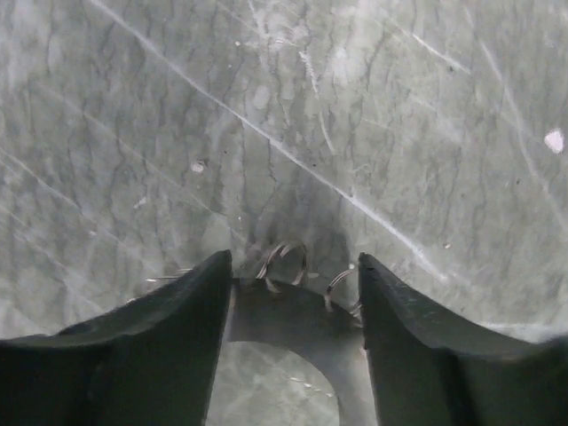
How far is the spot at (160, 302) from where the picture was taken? 9.6 cm.
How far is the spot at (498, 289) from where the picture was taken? 16.6 cm.
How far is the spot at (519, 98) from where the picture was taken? 16.5 cm.
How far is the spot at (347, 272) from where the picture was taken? 16.8 cm.
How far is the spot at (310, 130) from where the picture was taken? 16.8 cm.
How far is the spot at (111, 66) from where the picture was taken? 16.9 cm.
